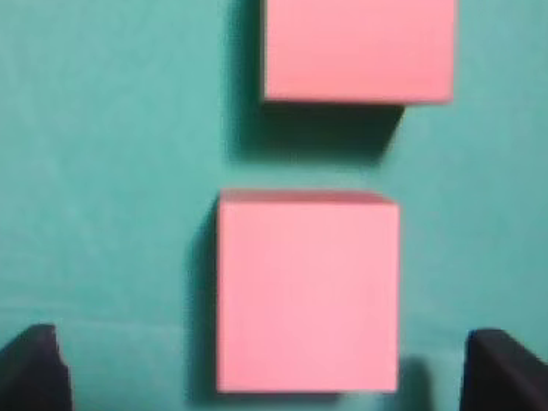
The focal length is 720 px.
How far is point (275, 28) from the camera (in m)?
0.115
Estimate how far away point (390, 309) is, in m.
0.119
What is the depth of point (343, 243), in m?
0.118
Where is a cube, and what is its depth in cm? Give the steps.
Pixel: (309, 291)
Opposite edges: (214, 291), (399, 291)
Span in pixels = 399 - 214 = 185 px
True span ≈ 3.0 cm
Distance = focal length · true span / span in pixels = 720 · 3.0 / 185 = 11.7 cm
